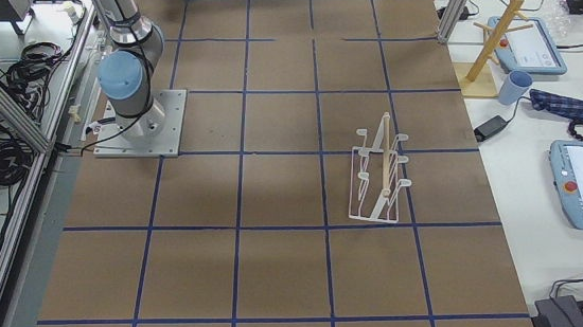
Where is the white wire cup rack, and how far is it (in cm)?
(374, 174), 113.8 cm
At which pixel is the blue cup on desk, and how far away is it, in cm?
(516, 83), 130.3 cm
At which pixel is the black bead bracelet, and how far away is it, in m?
(571, 126), 1.307 m
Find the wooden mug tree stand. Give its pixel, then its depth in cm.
(478, 79), 140.0 cm
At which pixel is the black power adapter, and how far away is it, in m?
(493, 125), 1.293 m
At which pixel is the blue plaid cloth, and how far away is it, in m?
(573, 111), 1.307 m
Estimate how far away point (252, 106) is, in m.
1.27
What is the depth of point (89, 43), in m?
2.48
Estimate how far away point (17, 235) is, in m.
1.76
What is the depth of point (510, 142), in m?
1.28
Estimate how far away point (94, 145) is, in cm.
118.7
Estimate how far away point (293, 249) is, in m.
1.03
